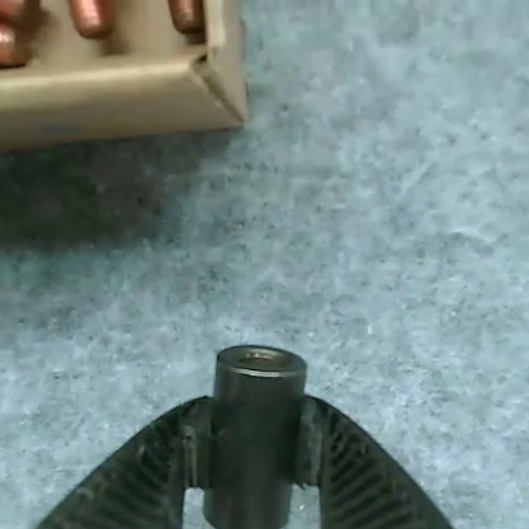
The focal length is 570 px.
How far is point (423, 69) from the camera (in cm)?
14.1
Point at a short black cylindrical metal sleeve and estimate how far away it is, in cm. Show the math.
Pixel: (260, 381)
Opposite edges: (212, 437), (294, 445)
Size in the image = √((294 - 212)² + (445 - 437)²) = 82 px
Actual size ≈ 1.7 cm
Depth = focal length × actual size / size in the image = 570 × 1.7 / 82 = 11.8 cm
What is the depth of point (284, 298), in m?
0.153
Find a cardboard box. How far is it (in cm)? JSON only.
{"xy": [164, 83], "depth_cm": 9.7}
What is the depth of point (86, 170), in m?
0.152
